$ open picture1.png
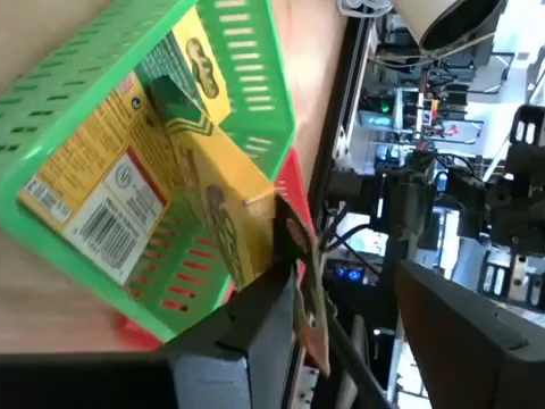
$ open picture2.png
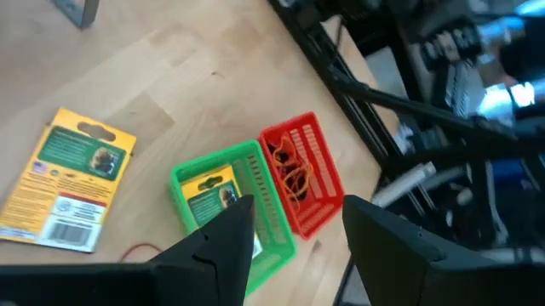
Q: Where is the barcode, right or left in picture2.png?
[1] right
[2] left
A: [2] left
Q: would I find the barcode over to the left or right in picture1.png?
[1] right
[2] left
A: [2] left
